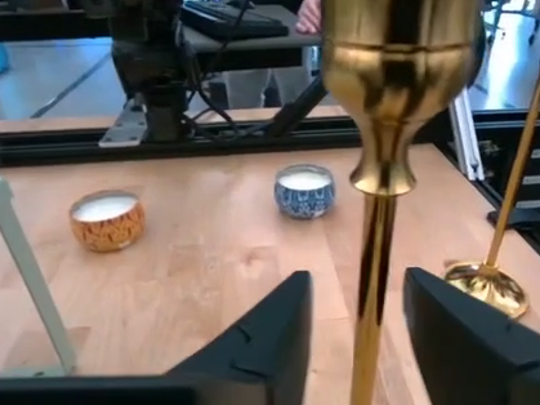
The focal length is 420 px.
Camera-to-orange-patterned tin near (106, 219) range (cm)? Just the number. 37.2
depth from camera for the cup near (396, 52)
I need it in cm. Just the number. 5.8
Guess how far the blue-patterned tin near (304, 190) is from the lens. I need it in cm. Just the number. 39.8
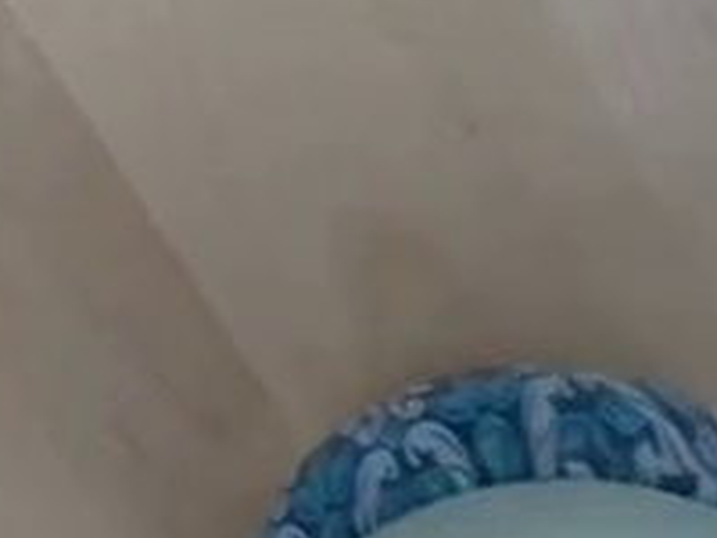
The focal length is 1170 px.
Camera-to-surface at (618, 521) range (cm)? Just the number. 10.9
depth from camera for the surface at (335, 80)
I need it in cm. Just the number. 13.2
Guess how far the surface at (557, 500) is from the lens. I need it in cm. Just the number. 10.8
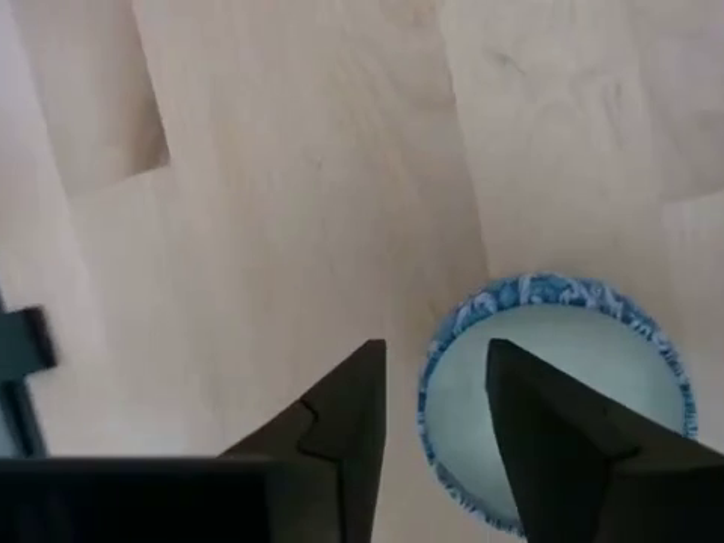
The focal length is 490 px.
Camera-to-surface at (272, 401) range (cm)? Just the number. 16.7
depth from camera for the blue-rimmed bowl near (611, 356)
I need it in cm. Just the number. 10.9
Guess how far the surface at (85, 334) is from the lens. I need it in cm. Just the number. 18.8
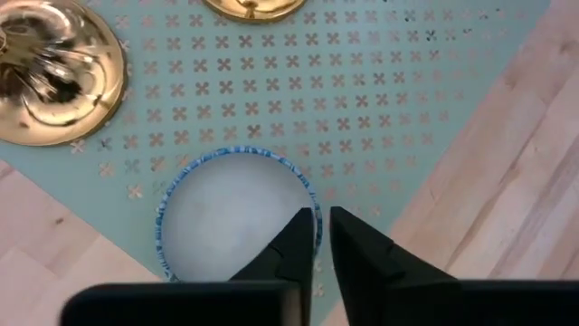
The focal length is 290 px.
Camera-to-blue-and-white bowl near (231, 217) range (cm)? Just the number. 13.3
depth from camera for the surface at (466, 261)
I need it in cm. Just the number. 30.0
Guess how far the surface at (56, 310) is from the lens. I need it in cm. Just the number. 24.0
